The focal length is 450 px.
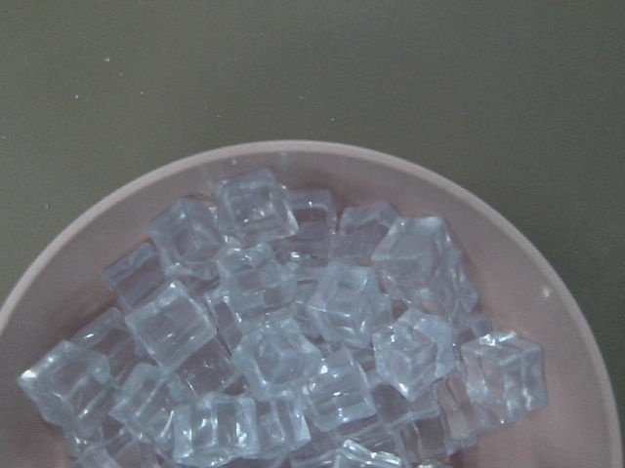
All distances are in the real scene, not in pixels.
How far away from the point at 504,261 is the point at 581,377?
4.4 centimetres

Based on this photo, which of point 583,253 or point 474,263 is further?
point 583,253

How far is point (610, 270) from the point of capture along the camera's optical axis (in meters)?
0.241

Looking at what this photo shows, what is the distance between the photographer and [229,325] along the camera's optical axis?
171mm

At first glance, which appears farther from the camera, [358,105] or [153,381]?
[358,105]

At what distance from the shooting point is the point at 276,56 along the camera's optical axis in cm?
24.1

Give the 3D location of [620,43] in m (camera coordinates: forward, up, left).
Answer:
(0.245, 0.105, -0.167)

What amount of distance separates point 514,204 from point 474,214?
11.4 centimetres

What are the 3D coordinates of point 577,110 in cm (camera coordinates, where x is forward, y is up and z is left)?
(24.3, 6.8, -14.2)

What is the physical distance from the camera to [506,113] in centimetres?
24.2

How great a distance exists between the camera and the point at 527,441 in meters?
0.175

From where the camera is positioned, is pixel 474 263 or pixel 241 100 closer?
pixel 474 263

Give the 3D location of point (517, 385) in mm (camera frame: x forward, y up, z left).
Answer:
(160, -53, -72)

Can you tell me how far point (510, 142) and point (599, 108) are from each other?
0.052m

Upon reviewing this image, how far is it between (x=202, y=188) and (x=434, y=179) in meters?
0.077

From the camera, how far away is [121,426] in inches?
6.60

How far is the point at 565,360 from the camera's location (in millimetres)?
150

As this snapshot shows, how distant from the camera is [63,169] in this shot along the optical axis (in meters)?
0.236

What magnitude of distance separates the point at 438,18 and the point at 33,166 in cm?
22.8

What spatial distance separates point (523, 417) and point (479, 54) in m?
0.181

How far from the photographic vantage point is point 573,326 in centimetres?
14.1
